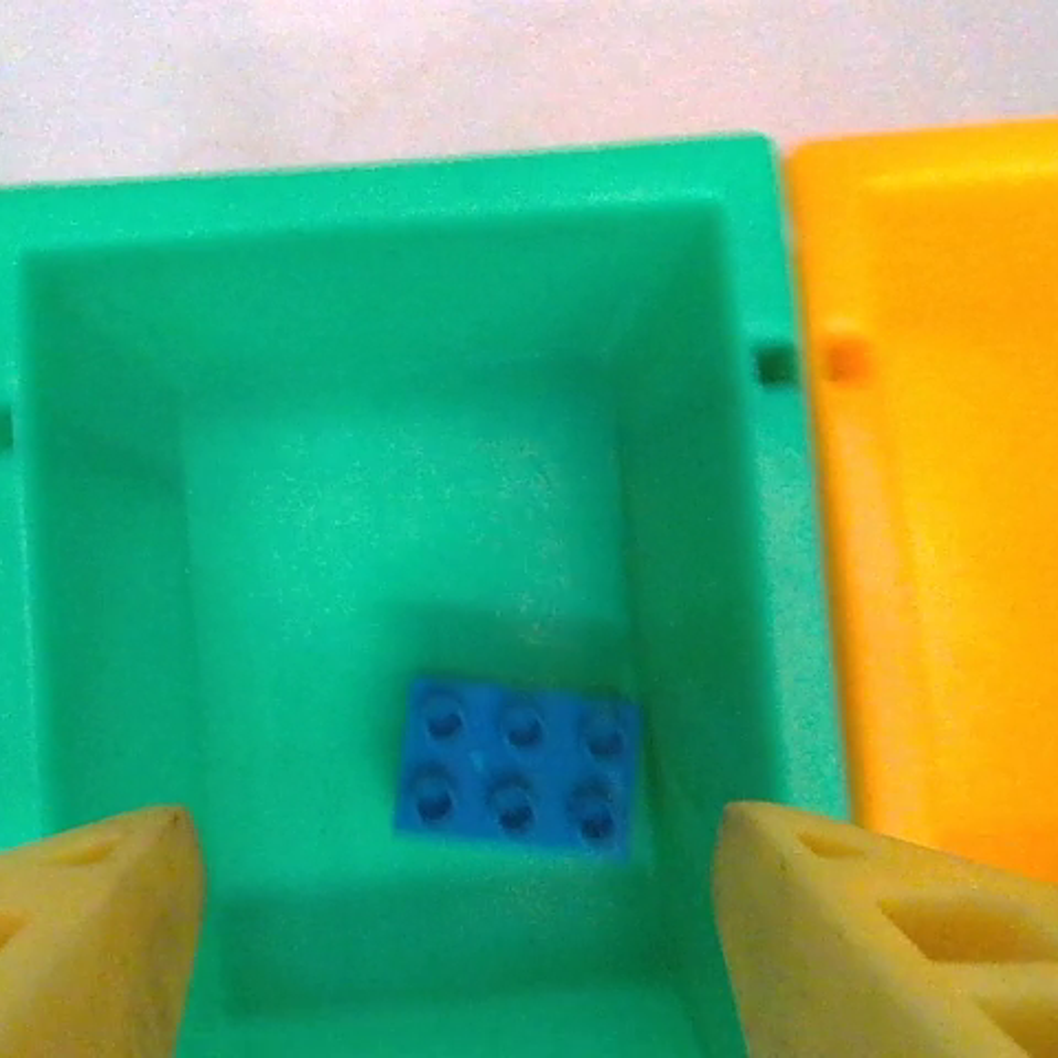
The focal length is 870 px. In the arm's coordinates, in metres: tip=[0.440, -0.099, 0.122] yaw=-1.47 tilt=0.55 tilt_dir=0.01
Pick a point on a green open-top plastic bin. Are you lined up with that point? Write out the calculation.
Green open-top plastic bin: at (320, 439)
Where the gripper would land: (434, 742)
Error right in the picture ≈ -0.024 m
Error up in the picture ≈ 0.066 m
Picture right, in the arm's axes = (cos(yaw), sin(yaw)) = (cos(-1.47), sin(-1.47)) = (0.101, -0.995)
Picture up, in the arm's axes = (-sin(yaw), cos(yaw)) = (0.995, 0.101)
Move = error right × picture right + error up × picture up = -0.024 × (0.101, -0.995) + 0.066 × (0.995, 0.101) = (0.063, 0.031) m
Goal = tip + move = (0.440, -0.099) + (0.063, 0.031) = (0.503, -0.068) m
Length of the move = √(0.063² + 0.031²) = 0.070 m
Lined up (within 0.02 m)? 0.070 ≥ 0.02, so no
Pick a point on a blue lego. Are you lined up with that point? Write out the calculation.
Blue lego: at (532, 770)
Where the gripper would land: (434, 742)
Error right in the picture ≈ 0.019 m
Error up in the picture ≈ -0.006 m
Picture right, in the arm's axes = (cos(yaw), sin(yaw)) = (cos(-1.47), sin(-1.47)) = (0.101, -0.995)
Picture up, in the arm's axes = (-sin(yaw), cos(yaw)) = (0.995, 0.101)
Move = error right × picture right + error up × picture up = 0.019 × (0.101, -0.995) + (-0.006) × (0.995, 0.101) = (-0.004, -0.020) m
Goal = tip + move = (0.440, -0.099) + (-0.004, -0.020) = (0.436, -0.119) m
Length of the move = √((-0.004)² + (-0.020)²) = 0.02040 m
Lined up (within 0.02 m)? 0.02040 ≥ 0.02, so no
